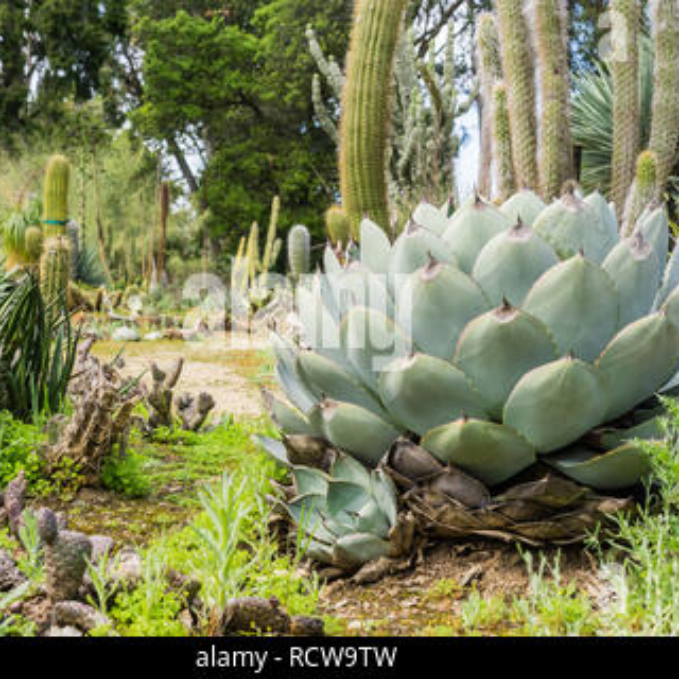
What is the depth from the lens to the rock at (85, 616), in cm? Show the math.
Edge pixels: (52, 609), (111, 624)
True size across the line of sight: about 9.2 cm
Apparent size = sqrt((111 - 52)^2 + (624 - 609)^2) = 61 px
Focal length: about 750 px
Distance = focal length * true size / apparent size = 750 * 9.2 / 61 = 113.1 cm
